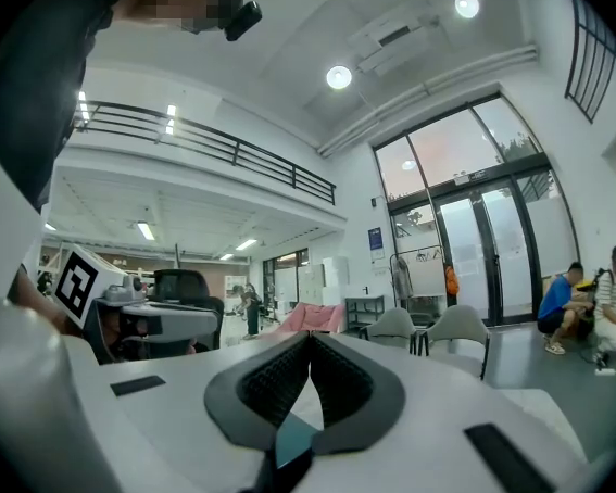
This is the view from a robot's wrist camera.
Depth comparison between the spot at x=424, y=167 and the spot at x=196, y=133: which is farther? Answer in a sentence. The spot at x=424, y=167 is further away.
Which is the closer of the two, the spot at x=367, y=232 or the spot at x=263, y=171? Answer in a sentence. The spot at x=263, y=171 is closer to the camera.
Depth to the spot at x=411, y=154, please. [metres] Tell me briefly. 3.2 m from the camera.
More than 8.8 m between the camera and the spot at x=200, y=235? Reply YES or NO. NO.
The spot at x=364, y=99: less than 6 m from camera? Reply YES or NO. YES.
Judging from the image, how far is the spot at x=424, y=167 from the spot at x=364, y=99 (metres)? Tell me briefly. Somewhere around 2.2 m.
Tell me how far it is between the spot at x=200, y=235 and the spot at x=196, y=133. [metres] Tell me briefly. Roughly 2.8 m in a straight line.
